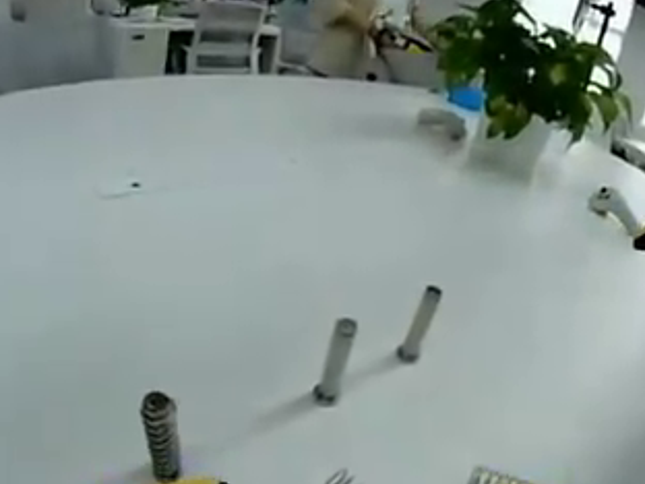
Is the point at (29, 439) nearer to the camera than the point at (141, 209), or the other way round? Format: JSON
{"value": "point at (29, 439)"}

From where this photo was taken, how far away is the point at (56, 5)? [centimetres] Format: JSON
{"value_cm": 167}

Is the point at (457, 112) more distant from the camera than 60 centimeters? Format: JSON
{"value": true}

